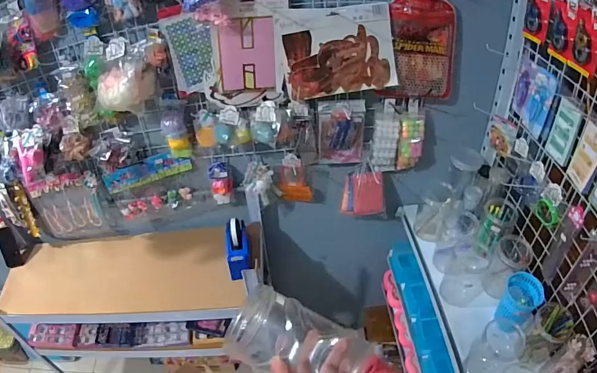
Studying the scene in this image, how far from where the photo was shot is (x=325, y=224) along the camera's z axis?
1208 mm

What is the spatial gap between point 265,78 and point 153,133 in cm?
33.6

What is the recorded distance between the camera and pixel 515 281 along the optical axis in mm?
789

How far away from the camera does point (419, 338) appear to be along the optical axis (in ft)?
3.316

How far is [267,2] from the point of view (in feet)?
2.501

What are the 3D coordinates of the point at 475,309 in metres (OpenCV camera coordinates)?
(0.446, 0.293, 0.884)

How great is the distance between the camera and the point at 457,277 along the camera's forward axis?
35.72 inches

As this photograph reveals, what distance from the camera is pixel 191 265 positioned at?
3.781ft

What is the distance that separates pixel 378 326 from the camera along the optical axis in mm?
1537

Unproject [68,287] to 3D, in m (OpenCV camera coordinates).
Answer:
(-0.744, 0.305, 1.096)

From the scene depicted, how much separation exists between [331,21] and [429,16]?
0.720 feet

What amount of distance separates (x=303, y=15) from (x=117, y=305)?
39.22 inches

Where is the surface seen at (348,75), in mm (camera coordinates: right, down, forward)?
(114, -253, 877)

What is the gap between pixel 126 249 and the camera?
111.8 cm

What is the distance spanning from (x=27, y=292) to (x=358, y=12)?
126.2cm

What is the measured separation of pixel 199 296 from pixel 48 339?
58.3 centimetres

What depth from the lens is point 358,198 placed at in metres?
1.092
